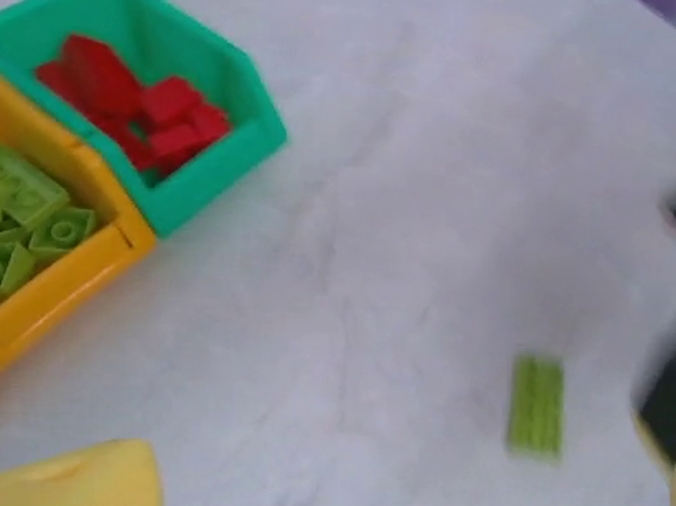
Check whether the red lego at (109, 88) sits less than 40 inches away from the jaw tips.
yes
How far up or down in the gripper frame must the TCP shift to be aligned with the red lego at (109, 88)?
down: 1.4 inches
